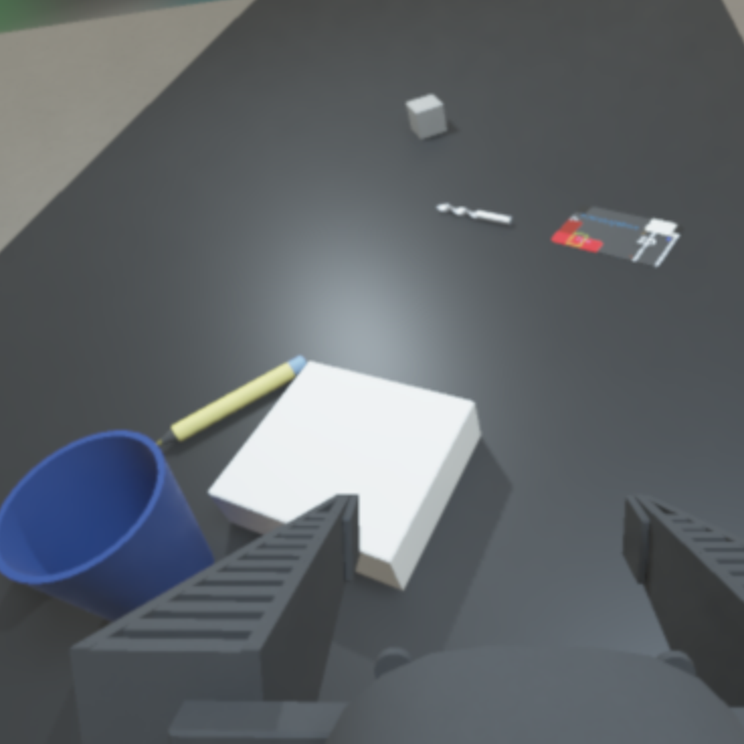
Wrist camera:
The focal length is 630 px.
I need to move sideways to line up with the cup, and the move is 19.7 cm left.
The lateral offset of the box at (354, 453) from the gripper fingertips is 6.3 cm left.
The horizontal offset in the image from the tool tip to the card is 11.9 cm right.
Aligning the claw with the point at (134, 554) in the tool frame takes 14.7 cm left and 6.5 cm down.
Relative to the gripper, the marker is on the left.
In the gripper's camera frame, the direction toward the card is up.
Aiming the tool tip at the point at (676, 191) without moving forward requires 17.4 cm right and 10.4 cm up.
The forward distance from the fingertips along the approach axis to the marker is 25.2 cm.
